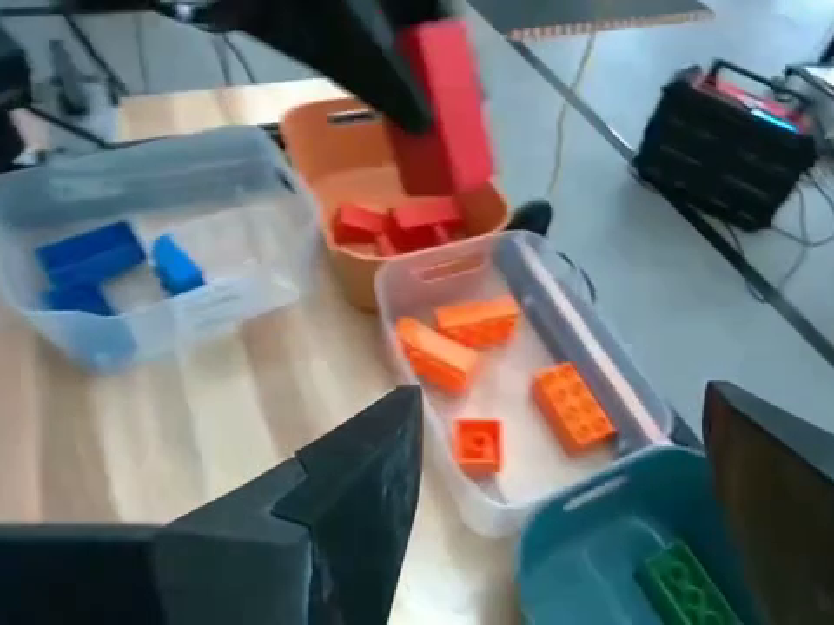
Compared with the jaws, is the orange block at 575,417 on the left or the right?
Right, that's it.
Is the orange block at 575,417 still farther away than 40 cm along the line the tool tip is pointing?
No.
